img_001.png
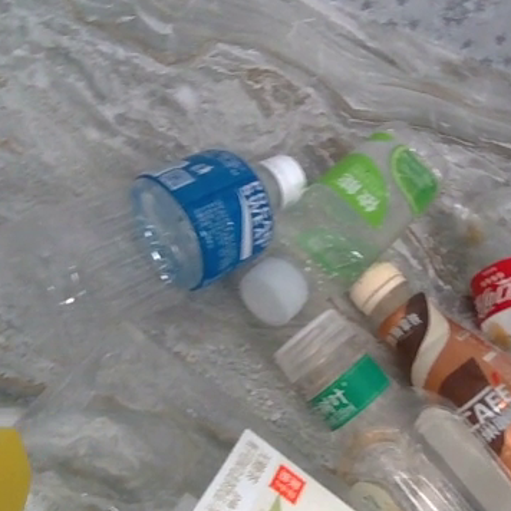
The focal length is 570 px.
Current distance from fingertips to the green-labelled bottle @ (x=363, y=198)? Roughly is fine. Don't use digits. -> Twenty-three centimetres.
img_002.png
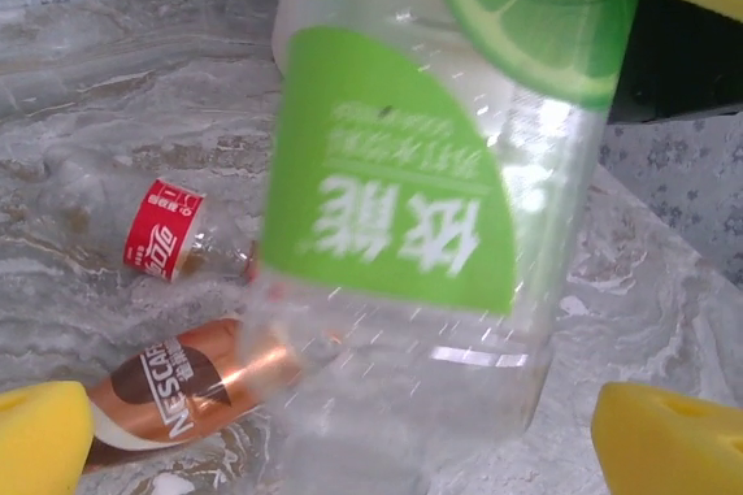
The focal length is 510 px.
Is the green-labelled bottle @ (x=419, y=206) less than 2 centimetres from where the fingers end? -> No.
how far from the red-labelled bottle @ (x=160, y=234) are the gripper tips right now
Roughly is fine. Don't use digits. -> Twenty-three centimetres.
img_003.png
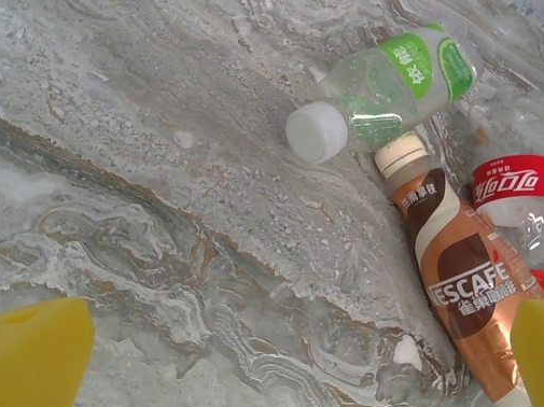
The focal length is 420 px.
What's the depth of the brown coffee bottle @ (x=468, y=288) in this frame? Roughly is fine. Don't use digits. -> Twenty-three centimetres.
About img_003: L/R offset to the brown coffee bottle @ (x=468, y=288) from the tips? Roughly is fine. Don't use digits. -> Right nine centimetres.
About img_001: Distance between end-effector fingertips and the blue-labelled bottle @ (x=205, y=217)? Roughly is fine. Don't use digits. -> Eighteen centimetres.
